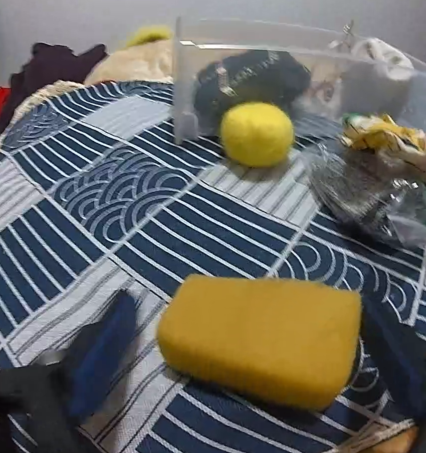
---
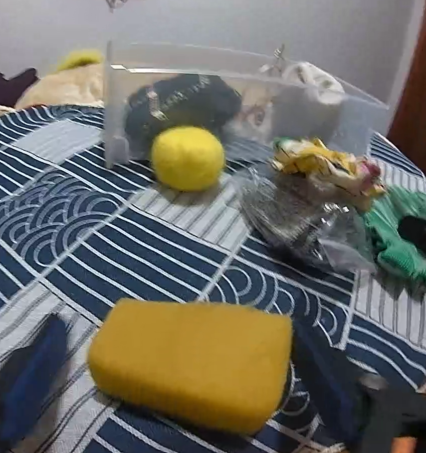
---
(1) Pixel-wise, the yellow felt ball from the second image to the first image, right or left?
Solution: Right.
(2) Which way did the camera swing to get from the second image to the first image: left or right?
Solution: Left.
